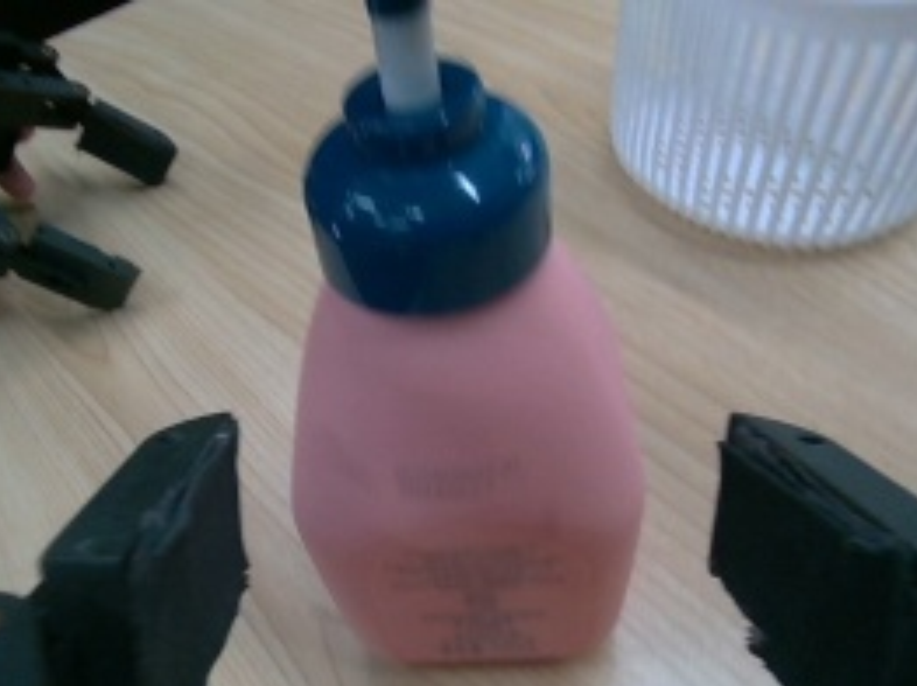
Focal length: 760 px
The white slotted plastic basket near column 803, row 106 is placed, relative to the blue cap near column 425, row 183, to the right in this shot.
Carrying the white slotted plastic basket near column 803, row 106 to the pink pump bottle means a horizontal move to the left in the frame.
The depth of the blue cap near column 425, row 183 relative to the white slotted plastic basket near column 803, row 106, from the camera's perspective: closer.
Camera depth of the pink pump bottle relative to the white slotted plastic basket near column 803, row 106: closer.
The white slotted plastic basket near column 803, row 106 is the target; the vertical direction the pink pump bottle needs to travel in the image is up.
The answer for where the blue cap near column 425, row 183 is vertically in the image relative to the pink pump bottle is up.
